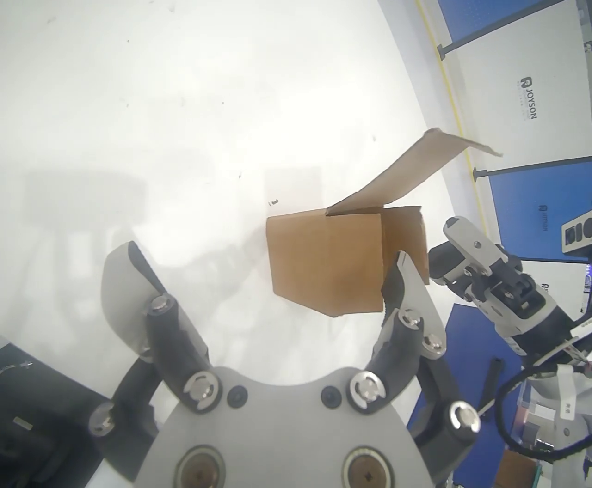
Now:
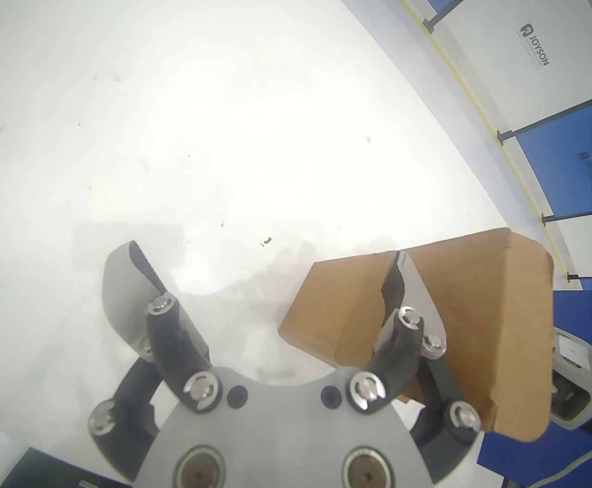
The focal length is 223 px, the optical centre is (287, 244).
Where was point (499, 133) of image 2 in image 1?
[475, 170]
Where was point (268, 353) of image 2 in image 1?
[256, 302]
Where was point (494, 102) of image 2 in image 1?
[478, 140]
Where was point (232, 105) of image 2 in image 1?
[268, 69]
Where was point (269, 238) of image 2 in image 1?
[276, 200]
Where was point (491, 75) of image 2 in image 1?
[483, 114]
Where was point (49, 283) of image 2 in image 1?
[69, 186]
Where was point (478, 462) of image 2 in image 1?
hidden
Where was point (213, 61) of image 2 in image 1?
[259, 23]
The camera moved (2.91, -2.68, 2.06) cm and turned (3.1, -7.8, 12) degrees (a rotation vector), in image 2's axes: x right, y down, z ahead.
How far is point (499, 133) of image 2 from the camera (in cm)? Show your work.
Match in image 1: (475, 170)
Lens distortion: too large to triangulate
Depth ≈ 232.7 cm
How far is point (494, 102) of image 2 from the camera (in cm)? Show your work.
Match in image 1: (478, 140)
Lens distortion: too large to triangulate
Depth ≈ 215.4 cm
